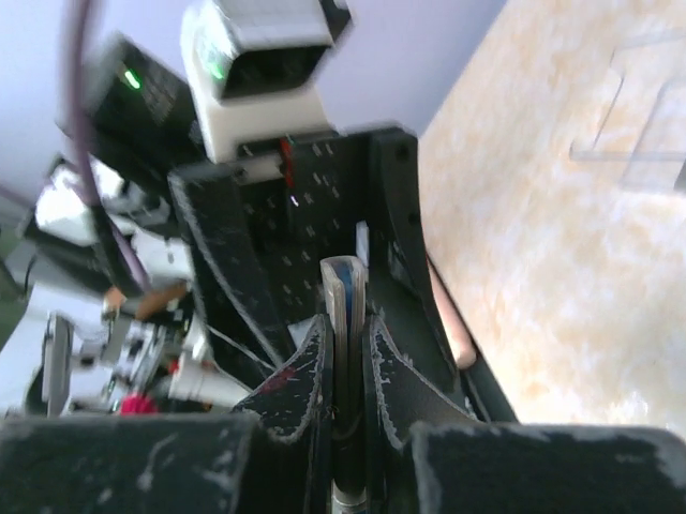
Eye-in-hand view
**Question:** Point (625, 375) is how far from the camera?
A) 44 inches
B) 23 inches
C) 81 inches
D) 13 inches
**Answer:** D

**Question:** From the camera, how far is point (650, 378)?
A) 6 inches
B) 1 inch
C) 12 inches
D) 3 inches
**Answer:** C

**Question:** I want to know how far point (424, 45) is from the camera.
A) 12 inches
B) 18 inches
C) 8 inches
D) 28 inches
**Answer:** D

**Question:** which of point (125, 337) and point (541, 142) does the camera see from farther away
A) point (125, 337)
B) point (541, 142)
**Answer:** A

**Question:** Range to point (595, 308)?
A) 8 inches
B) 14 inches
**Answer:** B

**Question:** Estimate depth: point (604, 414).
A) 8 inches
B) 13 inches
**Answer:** B

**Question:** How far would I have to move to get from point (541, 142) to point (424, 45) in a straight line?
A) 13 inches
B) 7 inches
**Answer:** A

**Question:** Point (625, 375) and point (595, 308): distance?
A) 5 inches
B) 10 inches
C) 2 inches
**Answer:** C

